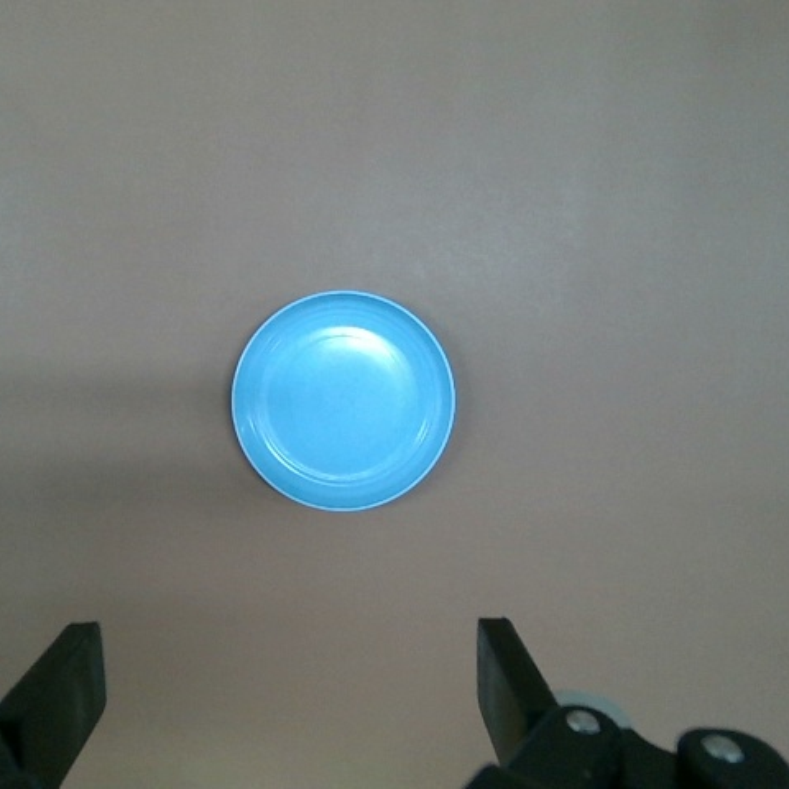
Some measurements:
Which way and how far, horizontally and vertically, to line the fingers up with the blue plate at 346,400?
Right: 26 mm and up: 8 mm
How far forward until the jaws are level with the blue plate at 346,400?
421 mm
